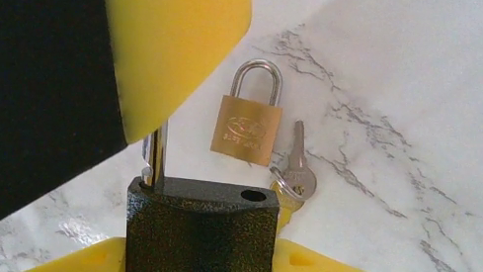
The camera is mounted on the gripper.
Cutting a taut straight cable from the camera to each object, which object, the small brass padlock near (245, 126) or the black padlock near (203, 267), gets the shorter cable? the black padlock
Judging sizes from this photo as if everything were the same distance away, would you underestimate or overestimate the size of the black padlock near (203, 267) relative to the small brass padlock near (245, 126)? overestimate
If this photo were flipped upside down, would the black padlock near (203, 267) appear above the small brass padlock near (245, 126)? yes
